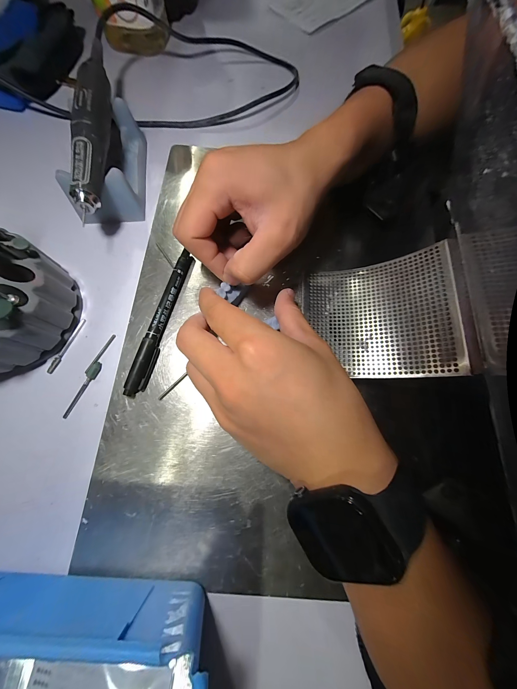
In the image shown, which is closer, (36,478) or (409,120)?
(36,478)

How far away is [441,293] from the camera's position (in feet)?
0.53

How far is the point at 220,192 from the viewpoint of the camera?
14.4 centimetres

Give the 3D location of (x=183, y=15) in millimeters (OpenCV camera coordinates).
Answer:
(-106, -465, 328)

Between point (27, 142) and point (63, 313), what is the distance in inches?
9.68

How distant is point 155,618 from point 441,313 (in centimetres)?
24.5

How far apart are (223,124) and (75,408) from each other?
1.090 ft

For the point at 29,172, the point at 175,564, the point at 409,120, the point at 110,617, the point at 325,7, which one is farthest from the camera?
the point at 325,7

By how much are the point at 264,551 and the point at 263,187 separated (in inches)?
9.63

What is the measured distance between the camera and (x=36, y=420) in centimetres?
18.0

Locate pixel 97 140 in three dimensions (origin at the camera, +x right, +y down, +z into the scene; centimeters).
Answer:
(-13.4, -16.9, 19.2)

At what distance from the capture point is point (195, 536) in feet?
0.53

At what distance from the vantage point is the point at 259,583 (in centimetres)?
15.8

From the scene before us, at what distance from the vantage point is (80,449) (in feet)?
0.57

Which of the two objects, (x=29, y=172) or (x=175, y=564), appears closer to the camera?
(x=175, y=564)

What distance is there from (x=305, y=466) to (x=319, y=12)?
603 millimetres

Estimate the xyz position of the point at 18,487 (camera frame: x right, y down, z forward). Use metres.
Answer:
(-0.173, 0.103, 0.167)

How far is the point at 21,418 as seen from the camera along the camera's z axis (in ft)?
0.59

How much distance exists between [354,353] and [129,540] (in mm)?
212

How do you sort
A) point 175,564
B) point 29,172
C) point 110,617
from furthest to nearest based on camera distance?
point 29,172, point 175,564, point 110,617

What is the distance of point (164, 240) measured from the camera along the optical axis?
0.739ft

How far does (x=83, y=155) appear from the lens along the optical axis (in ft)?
0.60

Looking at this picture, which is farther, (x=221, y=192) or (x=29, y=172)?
(x=29, y=172)
